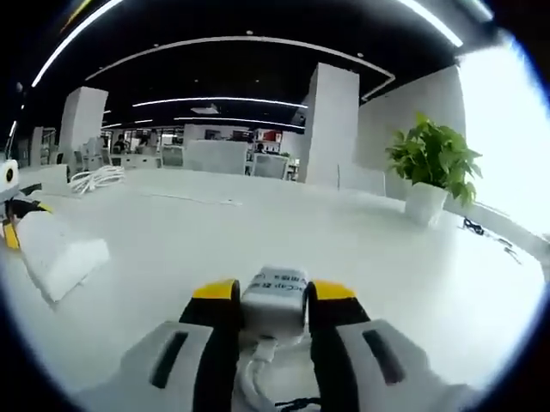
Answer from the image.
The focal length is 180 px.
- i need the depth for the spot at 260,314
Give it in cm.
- 8.2 cm
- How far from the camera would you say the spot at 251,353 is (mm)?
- 81 mm
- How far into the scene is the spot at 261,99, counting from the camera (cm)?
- 390.3 cm
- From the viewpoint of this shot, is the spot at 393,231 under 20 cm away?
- no
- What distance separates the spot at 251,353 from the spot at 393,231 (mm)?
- 413 mm
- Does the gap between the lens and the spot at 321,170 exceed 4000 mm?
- no
